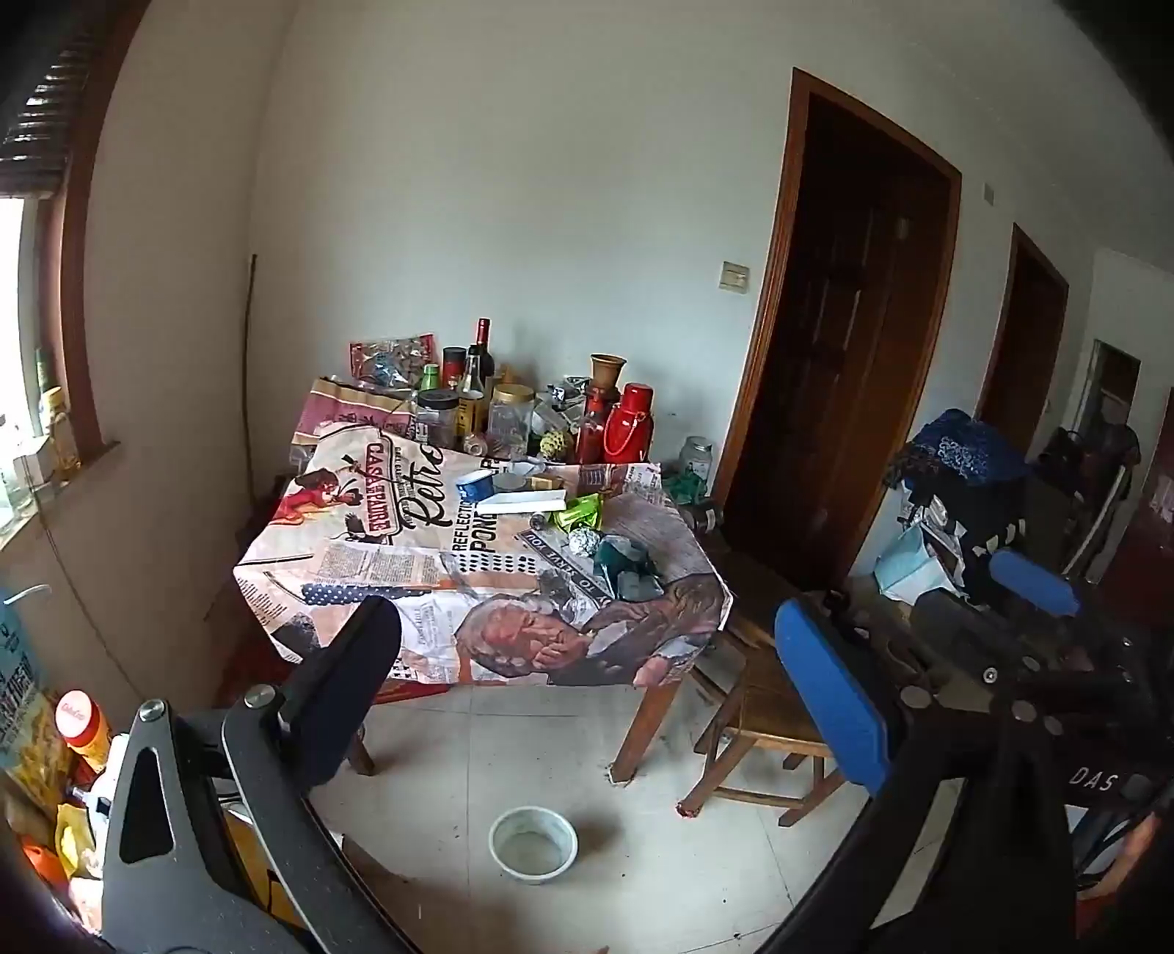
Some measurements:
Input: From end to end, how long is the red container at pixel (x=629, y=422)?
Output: ~17.1cm.
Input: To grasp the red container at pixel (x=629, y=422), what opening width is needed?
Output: ~10.3cm.
